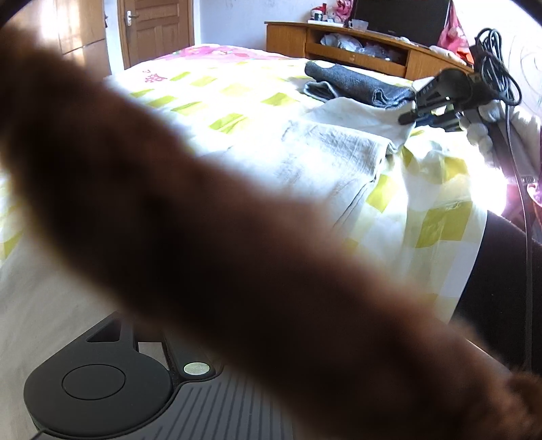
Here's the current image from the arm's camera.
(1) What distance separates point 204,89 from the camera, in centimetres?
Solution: I'd estimate 46.0 cm.
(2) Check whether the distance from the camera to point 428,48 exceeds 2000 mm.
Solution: No
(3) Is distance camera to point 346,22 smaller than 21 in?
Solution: No
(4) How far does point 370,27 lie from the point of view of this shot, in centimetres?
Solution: Estimated at 110.1 cm.
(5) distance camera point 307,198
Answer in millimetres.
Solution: It's 226 mm away.
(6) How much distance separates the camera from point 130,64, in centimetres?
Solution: About 199.3 cm.
